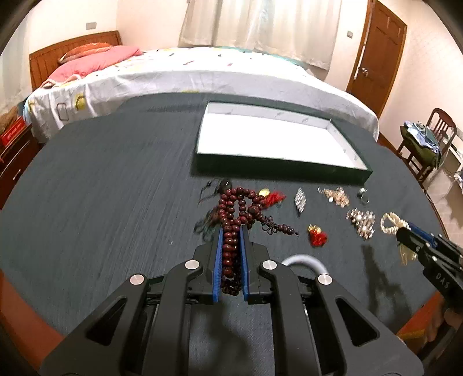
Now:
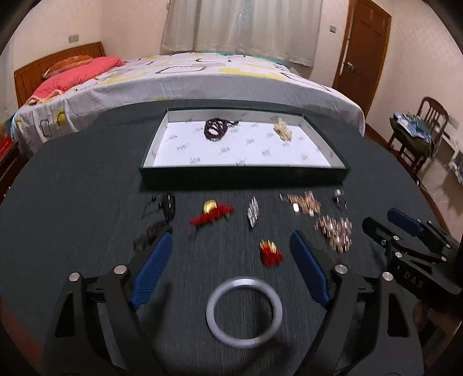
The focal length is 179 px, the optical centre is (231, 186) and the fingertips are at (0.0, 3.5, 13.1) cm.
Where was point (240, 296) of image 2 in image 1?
[297, 271]
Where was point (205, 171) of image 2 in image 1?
[260, 161]
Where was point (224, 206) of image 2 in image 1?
[277, 194]
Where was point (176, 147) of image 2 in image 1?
[220, 136]
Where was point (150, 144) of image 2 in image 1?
[200, 132]
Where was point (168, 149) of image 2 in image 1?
[213, 138]
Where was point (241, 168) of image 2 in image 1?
[290, 161]
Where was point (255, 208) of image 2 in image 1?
[301, 197]
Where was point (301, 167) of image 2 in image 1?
[335, 166]
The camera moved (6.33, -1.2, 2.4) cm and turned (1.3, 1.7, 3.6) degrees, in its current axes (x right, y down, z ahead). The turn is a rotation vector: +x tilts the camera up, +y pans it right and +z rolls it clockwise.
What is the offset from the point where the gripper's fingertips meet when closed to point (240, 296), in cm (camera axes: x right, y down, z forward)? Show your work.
Same point in image 1: (297, 271)
Lens distortion: too large to triangulate
Depth by eye ~ 14.7 cm
Right of the camera ~ 0.9 cm
Down from the camera ~ 10.5 cm
Offset = (right, down, depth) - fingertips = (0.9, 10.5, 14.7) - (0.0, 3.5, 13.1) = (0.9, 7.0, 1.6) cm
If I closed now, would that point be between the fingertips? no
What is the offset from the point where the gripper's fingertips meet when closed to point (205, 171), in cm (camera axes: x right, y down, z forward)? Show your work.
Same point in image 1: (260, 161)
Lens distortion: small
With the camera's turn undone = (260, 161) rotated by (-1.3, -1.7, -3.6) degrees = (253, 164)
Shift in x = 253 - 205 = 48 px
Pixels from centre = 253 - 231 = 22 px
Depth = (focal length * move right - pixels from centre * move ahead) / shift = (179 * 6.33 - 22 * 2.4) / 48 = (1133.07 - 52.8) / 48 = 1080.27 / 48 = 22.5 cm
Right of the camera = (x - centre x) * depth / focal length = (205 - 231) * 22.5 / 179 = -3.3 cm
Down from the camera = (y - centre y) * depth / focal length = (171 - 186) * 22.5 / 179 = -1.9 cm
Offset = (right, down, depth) - fingertips = (-3.3, -1.9, 22.5) - (0.0, 3.5, 13.1) = (-3.3, -5.4, 9.4) cm
If I closed now, would that point be between the fingertips? no
